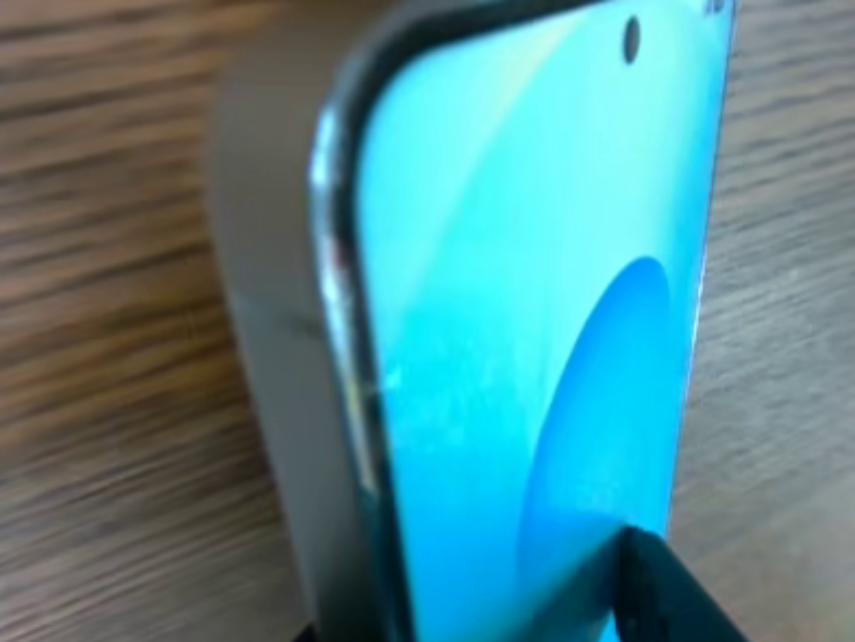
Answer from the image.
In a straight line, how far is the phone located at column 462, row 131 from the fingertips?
2.5 inches
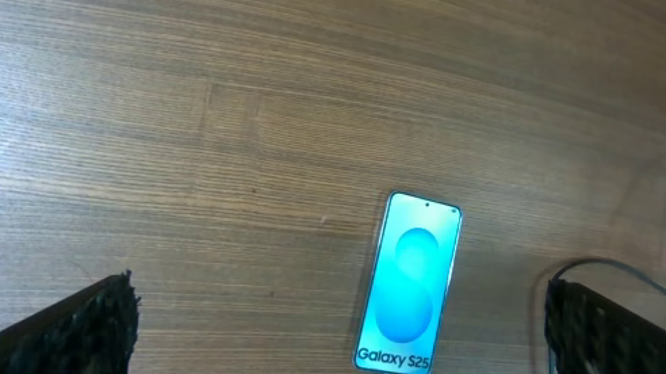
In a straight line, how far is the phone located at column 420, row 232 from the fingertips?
11.2 inches
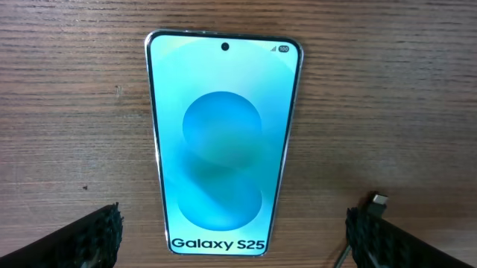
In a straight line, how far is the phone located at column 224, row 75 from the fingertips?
2.5 inches
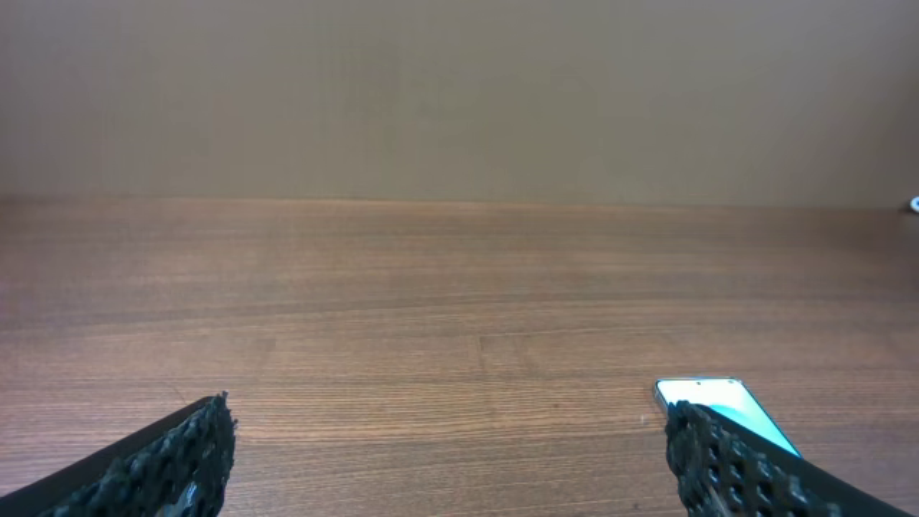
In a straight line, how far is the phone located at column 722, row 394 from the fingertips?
12.6 inches
